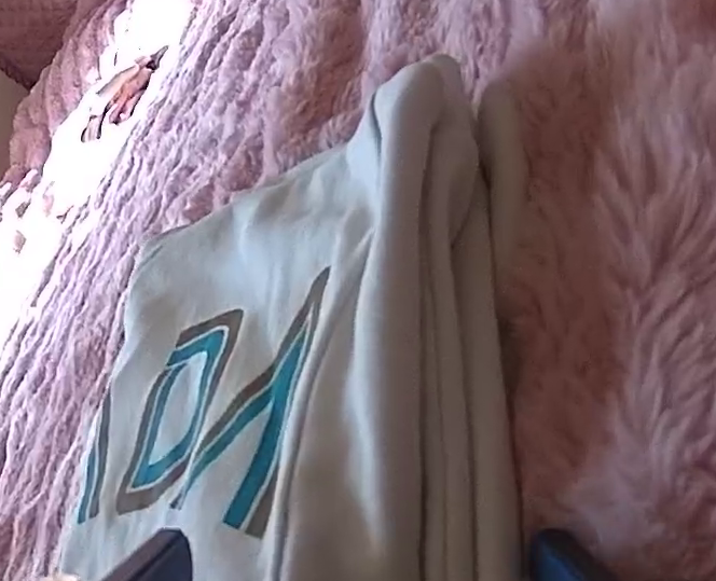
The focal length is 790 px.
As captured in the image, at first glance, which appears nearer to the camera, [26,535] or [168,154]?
[26,535]

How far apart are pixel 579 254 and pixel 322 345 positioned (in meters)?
0.073

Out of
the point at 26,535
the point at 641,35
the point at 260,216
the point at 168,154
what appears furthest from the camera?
the point at 168,154

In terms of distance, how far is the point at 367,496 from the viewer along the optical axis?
0.167m

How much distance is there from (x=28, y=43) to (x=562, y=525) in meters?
2.380

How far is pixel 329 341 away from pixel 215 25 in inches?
36.96

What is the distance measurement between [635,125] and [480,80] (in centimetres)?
9.3

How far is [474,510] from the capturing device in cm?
16.0

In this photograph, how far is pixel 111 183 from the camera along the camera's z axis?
3.661 ft

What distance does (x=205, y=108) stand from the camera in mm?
772

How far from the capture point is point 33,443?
0.653m

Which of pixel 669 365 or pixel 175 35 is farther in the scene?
pixel 175 35

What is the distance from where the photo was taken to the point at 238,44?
2.423ft

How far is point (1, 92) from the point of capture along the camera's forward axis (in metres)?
2.185

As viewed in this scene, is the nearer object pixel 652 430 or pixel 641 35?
pixel 652 430

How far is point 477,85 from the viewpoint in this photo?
0.266 meters

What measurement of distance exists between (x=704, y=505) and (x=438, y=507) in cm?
6.3

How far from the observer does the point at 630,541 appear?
0.411 ft

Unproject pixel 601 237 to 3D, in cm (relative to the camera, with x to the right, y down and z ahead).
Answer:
(5.4, -1.2, 17.3)

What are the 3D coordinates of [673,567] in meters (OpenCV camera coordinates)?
(0.050, 0.043, 0.115)

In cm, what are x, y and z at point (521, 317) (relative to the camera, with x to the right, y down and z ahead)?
(3.7, 0.6, 18.4)

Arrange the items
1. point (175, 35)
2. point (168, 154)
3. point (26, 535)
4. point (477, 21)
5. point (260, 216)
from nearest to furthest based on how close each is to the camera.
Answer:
point (477, 21), point (260, 216), point (26, 535), point (168, 154), point (175, 35)
